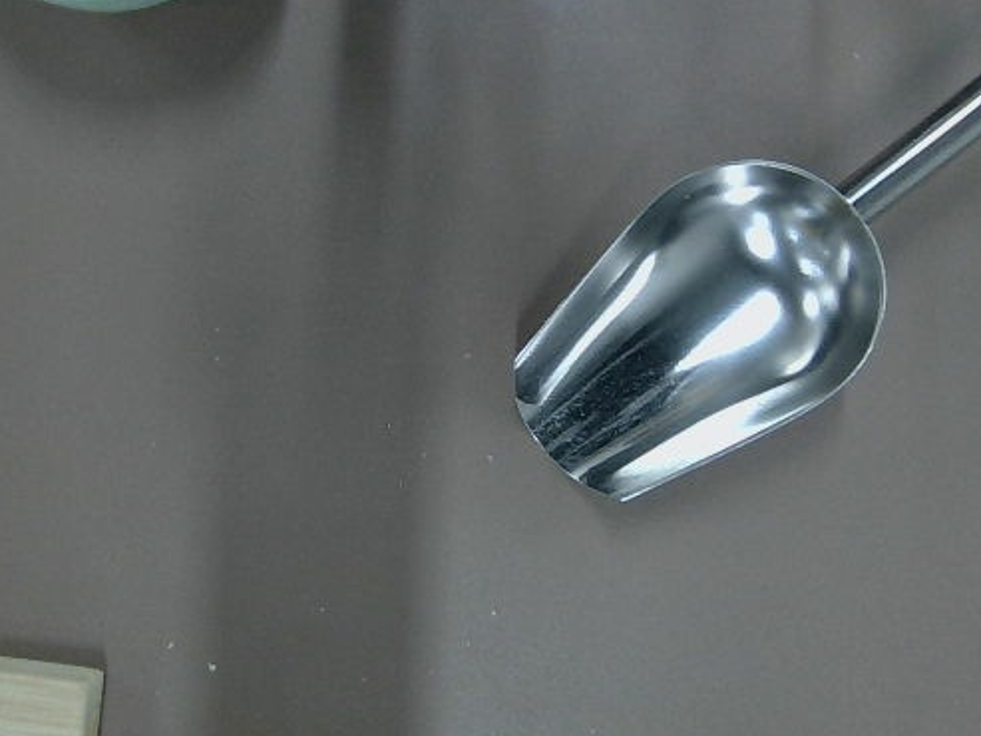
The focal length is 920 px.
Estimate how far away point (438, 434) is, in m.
0.382
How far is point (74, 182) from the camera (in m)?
0.394
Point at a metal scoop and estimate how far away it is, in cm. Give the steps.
Location: (731, 309)
Opposite edges: (727, 164), (880, 318)
Apparent span = √((880 - 727)² + (318 - 164)²) = 217 px
Actual span ≈ 7.9 cm
Depth = focal length × actual span / apparent span = 920 × 7.9 / 217 = 33.5 cm
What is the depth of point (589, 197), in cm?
38.5
